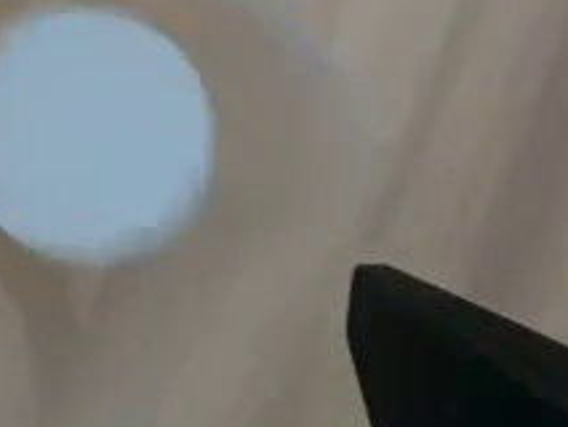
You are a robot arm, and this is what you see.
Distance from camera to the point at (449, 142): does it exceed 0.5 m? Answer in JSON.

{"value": false}

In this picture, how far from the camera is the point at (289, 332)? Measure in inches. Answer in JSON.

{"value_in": 9.3}

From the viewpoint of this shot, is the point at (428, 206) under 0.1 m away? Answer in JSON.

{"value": false}

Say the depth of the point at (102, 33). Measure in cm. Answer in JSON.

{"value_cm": 14.4}

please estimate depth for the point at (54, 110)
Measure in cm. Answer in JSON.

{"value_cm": 14.4}

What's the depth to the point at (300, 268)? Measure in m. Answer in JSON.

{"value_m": 0.234}

